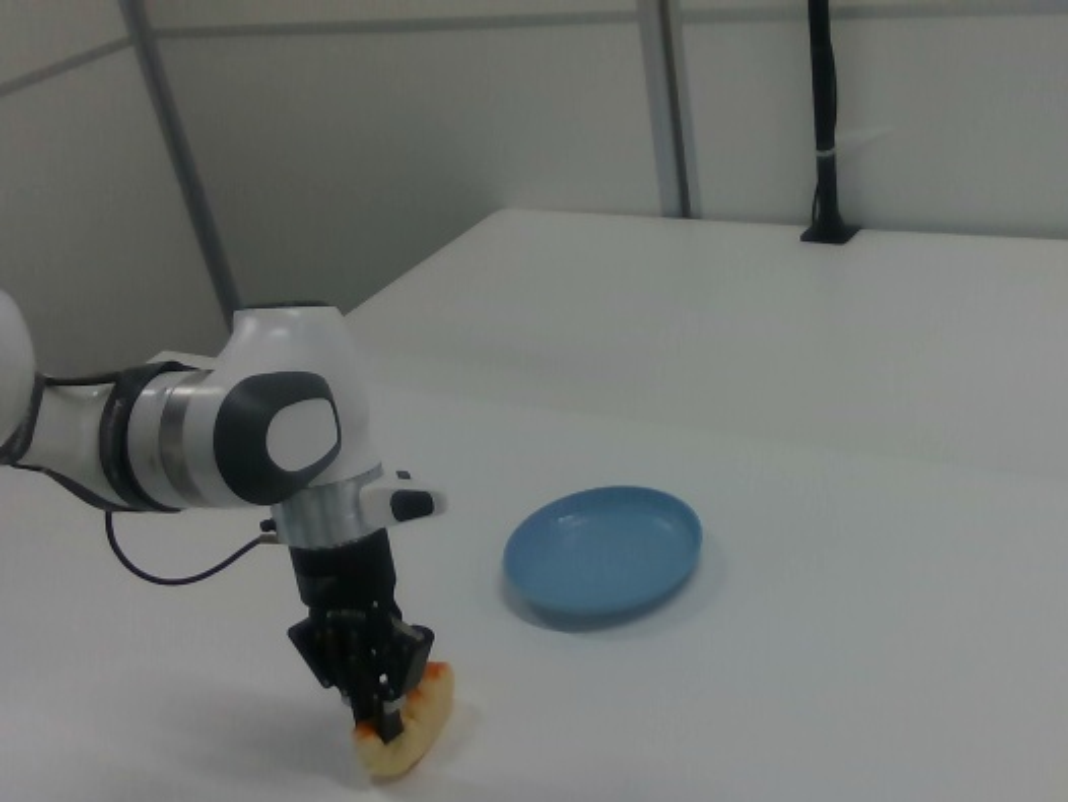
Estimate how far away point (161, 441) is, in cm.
81.5
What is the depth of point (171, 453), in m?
0.81
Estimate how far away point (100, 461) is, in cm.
83.8
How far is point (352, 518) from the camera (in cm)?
92.2
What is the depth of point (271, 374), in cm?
84.2
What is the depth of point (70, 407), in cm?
82.2
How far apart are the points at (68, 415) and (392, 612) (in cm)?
27.9
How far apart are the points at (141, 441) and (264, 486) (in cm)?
8.7
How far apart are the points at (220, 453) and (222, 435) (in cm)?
1.2
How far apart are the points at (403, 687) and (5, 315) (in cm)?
43.9
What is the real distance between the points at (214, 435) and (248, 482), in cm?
3.8
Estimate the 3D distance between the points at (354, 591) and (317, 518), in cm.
6.6
